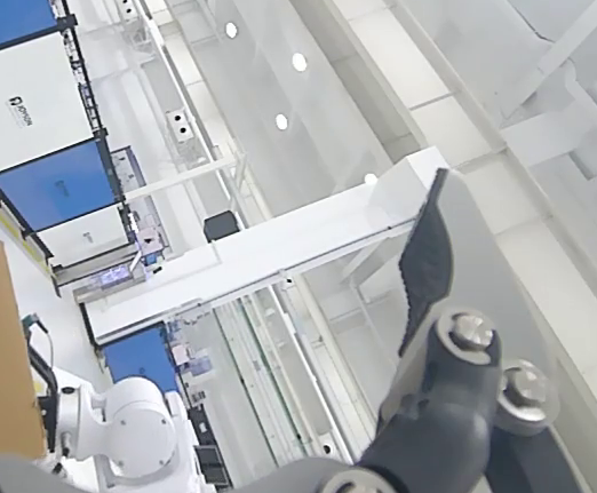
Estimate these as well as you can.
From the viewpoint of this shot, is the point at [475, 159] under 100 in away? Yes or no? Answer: No
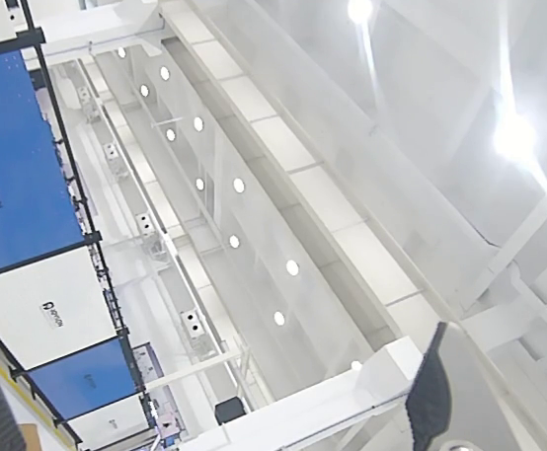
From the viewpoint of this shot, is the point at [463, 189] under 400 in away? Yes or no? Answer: Yes
